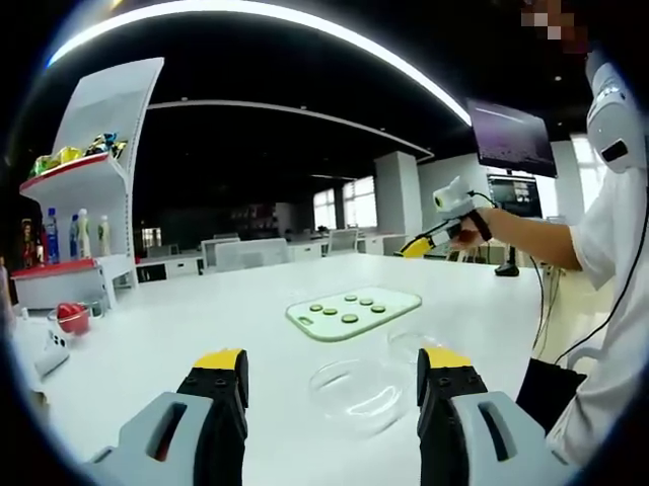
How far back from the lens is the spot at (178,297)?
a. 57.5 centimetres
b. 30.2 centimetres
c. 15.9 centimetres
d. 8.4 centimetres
a
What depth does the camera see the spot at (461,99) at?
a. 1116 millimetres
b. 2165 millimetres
b
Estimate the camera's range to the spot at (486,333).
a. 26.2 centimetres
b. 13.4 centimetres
a
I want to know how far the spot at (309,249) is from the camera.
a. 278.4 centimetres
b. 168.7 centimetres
a
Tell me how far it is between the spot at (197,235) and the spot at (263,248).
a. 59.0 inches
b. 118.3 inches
b
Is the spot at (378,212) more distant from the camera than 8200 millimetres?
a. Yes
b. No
b
